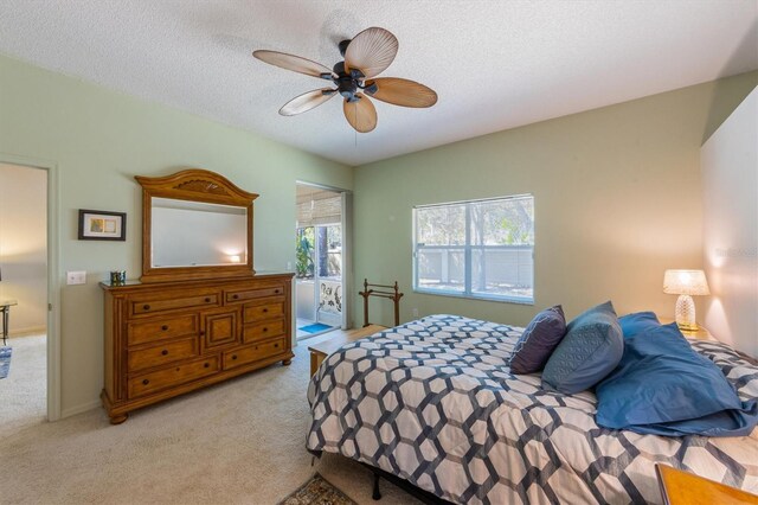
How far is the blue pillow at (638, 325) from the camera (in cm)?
175.3
